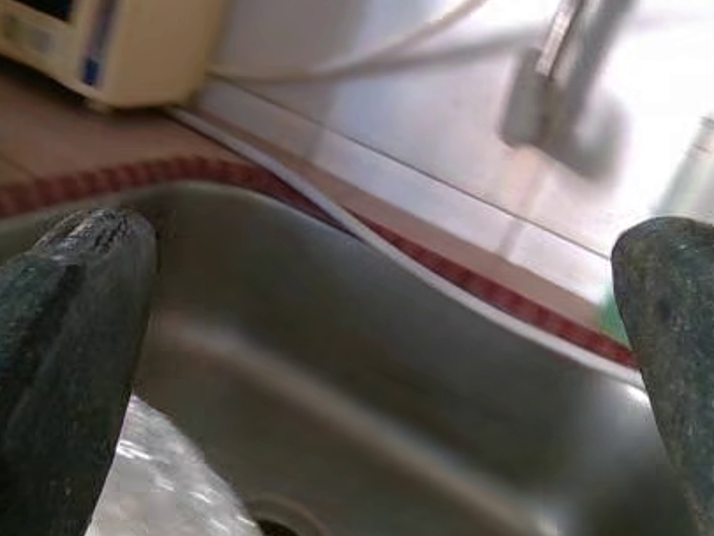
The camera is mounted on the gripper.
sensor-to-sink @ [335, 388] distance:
56.4 centimetres
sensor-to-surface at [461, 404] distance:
53.0 centimetres
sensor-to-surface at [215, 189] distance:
53.8 centimetres
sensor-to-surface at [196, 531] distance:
17.5 centimetres
